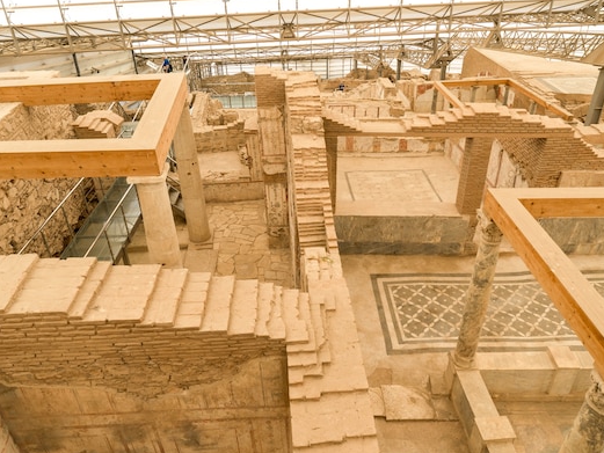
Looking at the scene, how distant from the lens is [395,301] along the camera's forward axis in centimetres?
728

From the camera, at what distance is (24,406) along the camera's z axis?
4566 millimetres

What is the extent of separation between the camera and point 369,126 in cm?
770

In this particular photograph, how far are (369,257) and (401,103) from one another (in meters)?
8.09

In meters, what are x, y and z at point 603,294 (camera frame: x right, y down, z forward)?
(5.09, 1.15, 7.19)

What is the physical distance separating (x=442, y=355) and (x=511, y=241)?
2.91 metres

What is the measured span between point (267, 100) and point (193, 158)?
6.44ft

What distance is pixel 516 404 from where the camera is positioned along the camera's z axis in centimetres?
549

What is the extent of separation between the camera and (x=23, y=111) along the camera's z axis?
6938mm

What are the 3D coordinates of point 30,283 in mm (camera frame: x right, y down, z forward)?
(-2472, 519, 4125)

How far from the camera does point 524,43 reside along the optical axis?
50.6 feet

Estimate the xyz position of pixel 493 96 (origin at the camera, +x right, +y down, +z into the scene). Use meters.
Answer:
(6.74, -4.57, 15.18)

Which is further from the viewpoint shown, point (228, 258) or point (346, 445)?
point (228, 258)

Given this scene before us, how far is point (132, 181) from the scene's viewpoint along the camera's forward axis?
495cm

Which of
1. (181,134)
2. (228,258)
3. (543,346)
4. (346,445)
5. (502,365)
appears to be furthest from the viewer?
(228,258)

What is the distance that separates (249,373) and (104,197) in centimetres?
529

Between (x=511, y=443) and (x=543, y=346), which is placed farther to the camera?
(x=543, y=346)

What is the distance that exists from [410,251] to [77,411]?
588cm

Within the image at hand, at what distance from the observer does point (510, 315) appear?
22.6ft

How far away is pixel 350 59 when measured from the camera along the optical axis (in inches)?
1175

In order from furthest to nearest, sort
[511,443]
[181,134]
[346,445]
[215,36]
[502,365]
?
[215,36] → [181,134] → [502,365] → [511,443] → [346,445]

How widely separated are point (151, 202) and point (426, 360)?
428 centimetres

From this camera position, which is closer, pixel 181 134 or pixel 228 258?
pixel 181 134
